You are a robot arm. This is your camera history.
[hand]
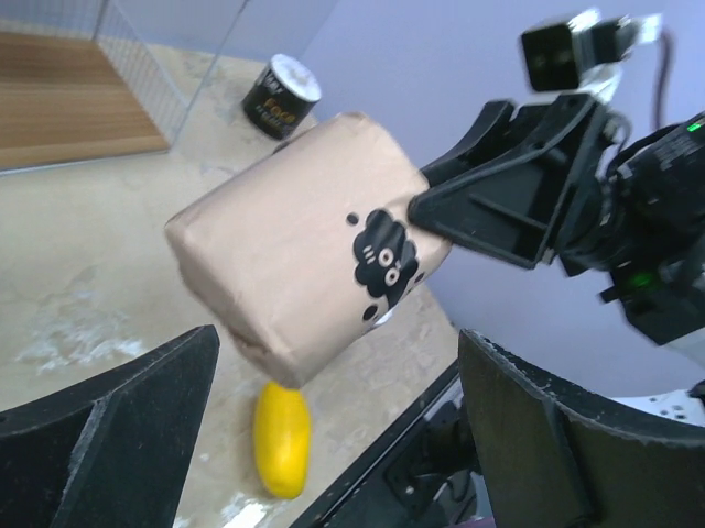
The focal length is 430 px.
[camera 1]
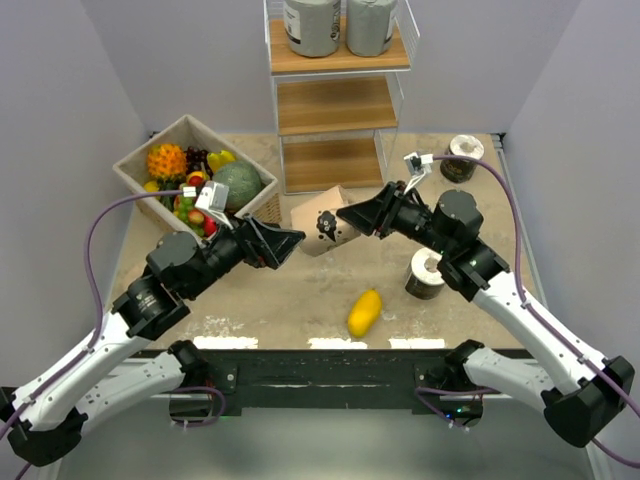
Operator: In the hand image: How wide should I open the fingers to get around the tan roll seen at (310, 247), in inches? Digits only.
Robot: 4.8
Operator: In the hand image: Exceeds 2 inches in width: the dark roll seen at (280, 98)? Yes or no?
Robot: yes
